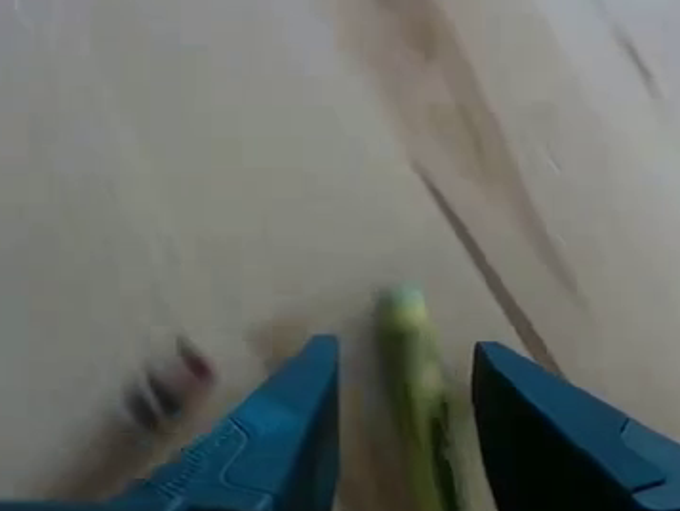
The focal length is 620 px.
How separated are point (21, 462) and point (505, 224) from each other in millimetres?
83

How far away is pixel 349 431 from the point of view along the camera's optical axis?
9.5 centimetres

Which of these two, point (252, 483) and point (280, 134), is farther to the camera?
point (280, 134)

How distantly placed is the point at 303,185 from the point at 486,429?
0.048m

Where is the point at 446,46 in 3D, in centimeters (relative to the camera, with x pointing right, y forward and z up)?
(1.9, 11.1, 3.7)

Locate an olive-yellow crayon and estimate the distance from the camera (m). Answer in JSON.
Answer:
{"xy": [420, 405], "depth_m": 0.095}

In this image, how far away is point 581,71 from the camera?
113 mm

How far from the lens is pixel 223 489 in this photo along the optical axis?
0.059m

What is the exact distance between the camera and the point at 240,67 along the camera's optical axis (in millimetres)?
106

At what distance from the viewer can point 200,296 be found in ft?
0.318

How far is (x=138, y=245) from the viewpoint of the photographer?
0.098 metres

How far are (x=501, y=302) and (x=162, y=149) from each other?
0.198 ft

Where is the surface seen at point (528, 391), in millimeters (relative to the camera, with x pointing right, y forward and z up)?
(26, 83, -19)

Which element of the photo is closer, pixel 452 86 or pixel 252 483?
pixel 252 483

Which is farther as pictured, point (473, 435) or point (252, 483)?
point (473, 435)

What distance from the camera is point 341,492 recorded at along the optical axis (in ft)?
0.305

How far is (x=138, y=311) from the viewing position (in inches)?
3.75

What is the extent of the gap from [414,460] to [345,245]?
0.035 meters
